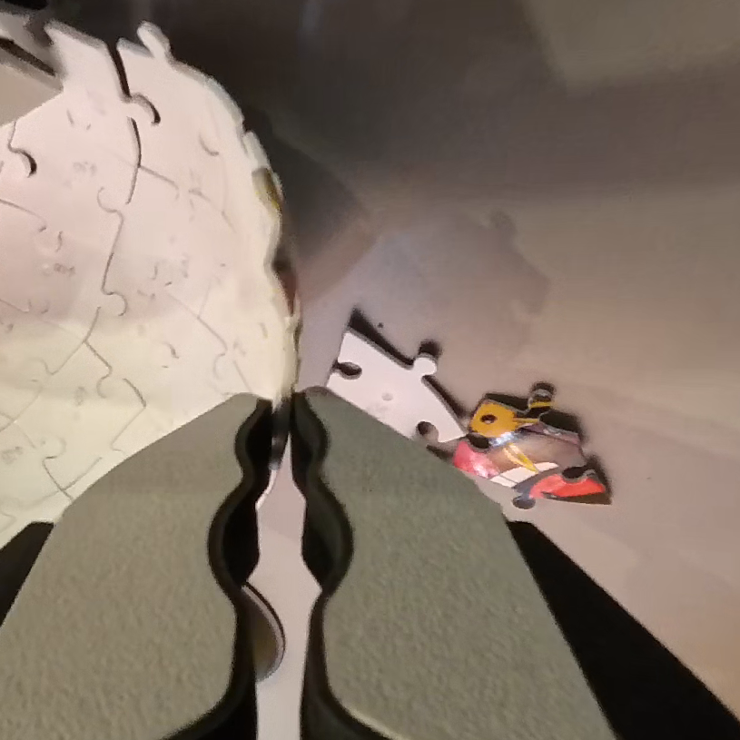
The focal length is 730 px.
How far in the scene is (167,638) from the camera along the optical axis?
0.239ft

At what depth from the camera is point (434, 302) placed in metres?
0.173

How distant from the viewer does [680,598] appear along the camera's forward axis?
21.1 centimetres

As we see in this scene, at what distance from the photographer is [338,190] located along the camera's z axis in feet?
0.532

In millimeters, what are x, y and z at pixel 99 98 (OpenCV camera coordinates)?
(-54, -51, 144)

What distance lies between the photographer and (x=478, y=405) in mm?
186

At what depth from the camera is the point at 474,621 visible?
7.9 cm

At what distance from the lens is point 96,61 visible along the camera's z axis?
13.7 centimetres

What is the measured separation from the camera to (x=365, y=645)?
7.5 centimetres

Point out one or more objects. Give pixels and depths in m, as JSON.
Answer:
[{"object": "grey bench", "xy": [734, 436], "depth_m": 0.179}]
